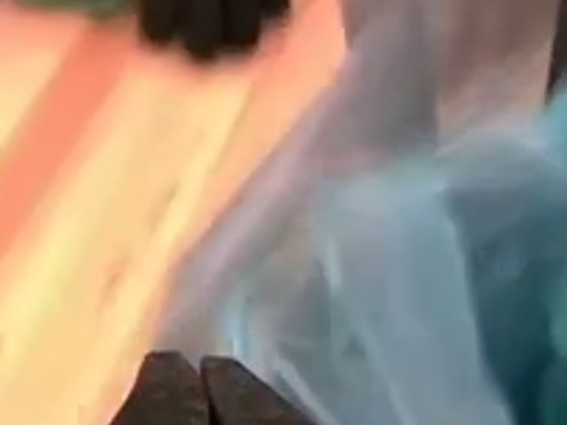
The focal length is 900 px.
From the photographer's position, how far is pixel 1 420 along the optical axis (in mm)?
320

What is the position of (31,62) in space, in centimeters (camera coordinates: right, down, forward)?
(-11.9, -7.1, 41.6)

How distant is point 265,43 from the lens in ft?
1.48

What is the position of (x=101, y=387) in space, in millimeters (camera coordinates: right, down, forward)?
(-70, 67, 336)

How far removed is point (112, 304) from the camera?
35.6 centimetres

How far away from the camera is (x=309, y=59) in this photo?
1.474 feet

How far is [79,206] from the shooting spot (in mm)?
377

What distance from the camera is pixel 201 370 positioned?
0.330 feet

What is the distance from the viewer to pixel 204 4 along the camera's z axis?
43.5 cm

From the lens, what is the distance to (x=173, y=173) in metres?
0.40

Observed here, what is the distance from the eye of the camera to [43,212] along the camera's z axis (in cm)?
37.2
